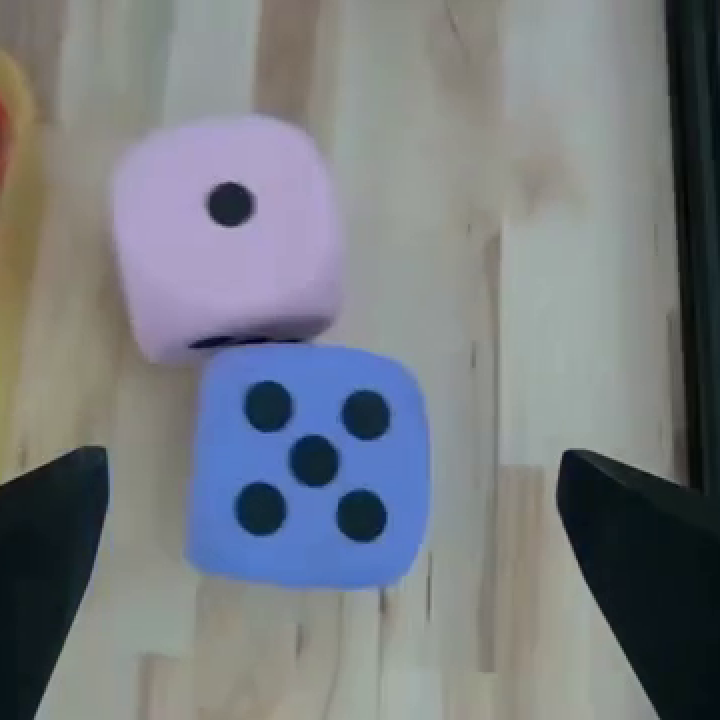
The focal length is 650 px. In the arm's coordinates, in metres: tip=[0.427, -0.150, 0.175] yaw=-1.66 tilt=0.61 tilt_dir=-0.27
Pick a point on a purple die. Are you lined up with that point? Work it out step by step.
Purple die: pixel (307, 465)
Going straight down, the gripper lands at: (268, 495)
Gap right in the image ≈ 0.012 m
Gap up in the image ≈ 0.009 m
Image right, in the arm's axes = (cos(yaw), sin(yaw)) = (cos(-1.66), sin(-1.66)) = (-0.089, -0.996)
Image up, in the arm's axes = (-sin(yaw), cos(yaw)) = (0.996, -0.089)
Move = gap right × image right + gap up × image up = 0.012 × (-0.089, -0.996) + 0.009 × (0.996, -0.089) = (0.008, -0.013) m
Target = tip + move = (0.427, -0.150) + (0.008, -0.013) = (0.435, -0.163) m
Length of the move = √(0.008² + (-0.013)²) = 0.015 m
Lined up (within 0.02 m)? 0.015 < 0.02, so yes
